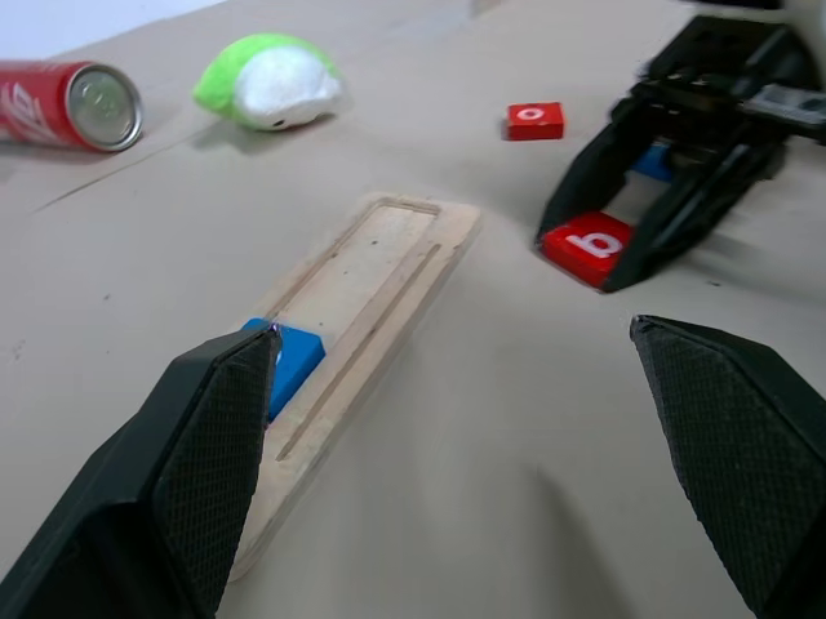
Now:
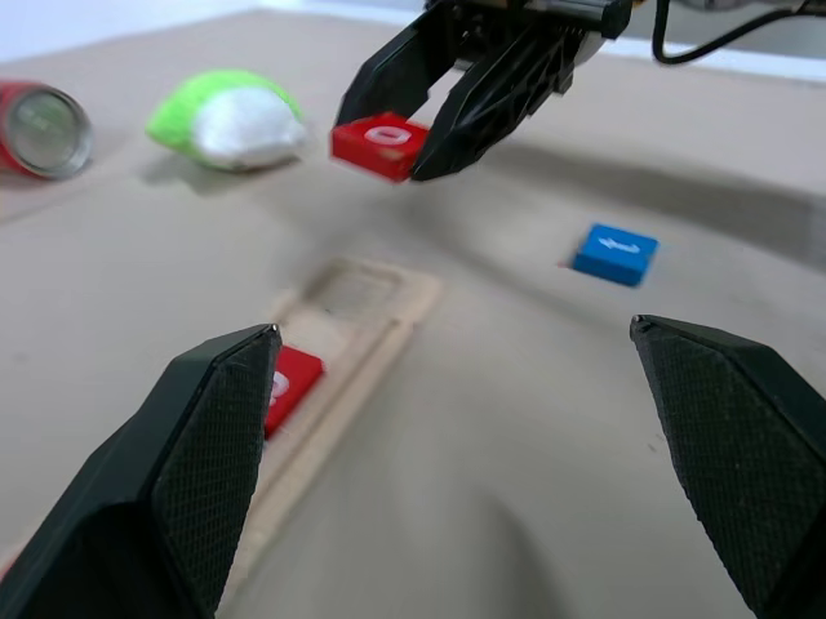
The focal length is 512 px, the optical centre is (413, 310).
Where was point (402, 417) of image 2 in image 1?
[446, 325]
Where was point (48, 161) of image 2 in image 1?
[108, 135]
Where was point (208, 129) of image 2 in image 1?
[249, 91]
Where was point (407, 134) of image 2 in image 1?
moved
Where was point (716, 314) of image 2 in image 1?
[754, 221]
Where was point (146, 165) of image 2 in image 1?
[196, 131]
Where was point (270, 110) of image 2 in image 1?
[305, 67]
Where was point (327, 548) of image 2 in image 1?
[383, 432]
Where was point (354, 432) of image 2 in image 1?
[402, 340]
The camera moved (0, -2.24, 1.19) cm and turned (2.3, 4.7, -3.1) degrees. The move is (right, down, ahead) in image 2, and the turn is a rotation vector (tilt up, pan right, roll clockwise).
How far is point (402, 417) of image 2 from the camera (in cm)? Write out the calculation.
Match in image 1: (446, 325)
Lens distortion: small
Without the rotation = (446, 325) rotated by (-2.3, -4.7, 3.1) degrees = (403, 346)
Parallax in y = 346 - 417 = -71 px
Pixels from centre = 346 - 310 = 36 px
Depth = (focal length * move down - pixels from centre * move ahead) / parallax = (512 * (-2.24) - 36 * 1.19) / (-71) = (-1146.88 - 42.84) / (-71) = -1189.72 / (-71) = 16.8 cm
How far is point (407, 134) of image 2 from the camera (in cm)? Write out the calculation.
Match in image 1: it moved, so can't triangulate
Depth ~ 17.1 cm
